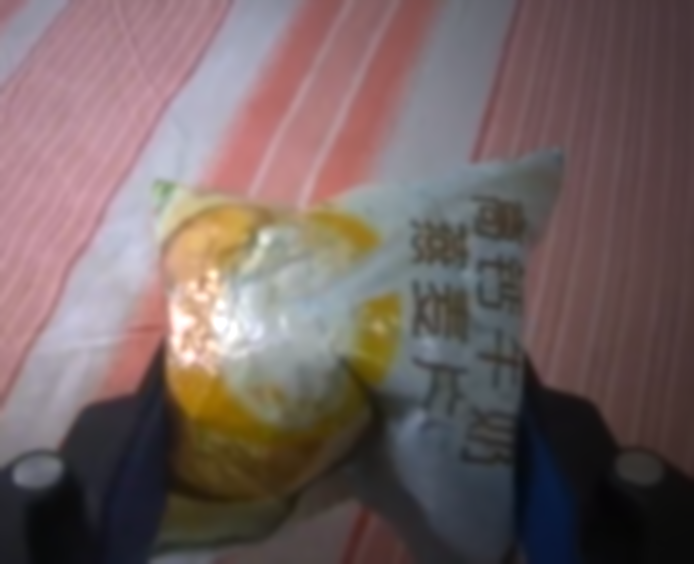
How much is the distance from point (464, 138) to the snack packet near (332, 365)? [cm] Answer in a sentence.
The 3D distance between point (464, 138) and the snack packet near (332, 365) comes to 13.7 cm.
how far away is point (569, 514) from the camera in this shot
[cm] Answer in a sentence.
The range from the camera to point (569, 514) is 7.5 cm.
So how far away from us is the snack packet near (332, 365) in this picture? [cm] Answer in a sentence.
From where the picture was taken, the snack packet near (332, 365) is about 9.0 cm away.
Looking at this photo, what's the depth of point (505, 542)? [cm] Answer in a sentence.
The distance from the camera to point (505, 542) is 9.2 cm.
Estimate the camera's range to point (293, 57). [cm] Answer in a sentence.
Relative to the camera, point (293, 57) sits at a depth of 23.1 cm.
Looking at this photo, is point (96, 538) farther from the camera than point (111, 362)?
no
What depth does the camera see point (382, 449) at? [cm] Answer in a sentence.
The estimated depth of point (382, 449) from the camera is 9.5 cm.
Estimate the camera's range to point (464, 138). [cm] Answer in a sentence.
The distance between the lens and point (464, 138) is 20.8 cm.
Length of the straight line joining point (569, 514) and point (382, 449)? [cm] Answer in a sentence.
Point (569, 514) and point (382, 449) are 3.0 cm apart.
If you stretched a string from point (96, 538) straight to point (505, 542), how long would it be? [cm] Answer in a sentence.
In the real scene, point (96, 538) and point (505, 542) are separated by 5.7 cm, point to point.
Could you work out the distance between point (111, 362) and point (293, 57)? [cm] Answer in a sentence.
The distance from point (111, 362) to point (293, 57) is 12.7 cm.
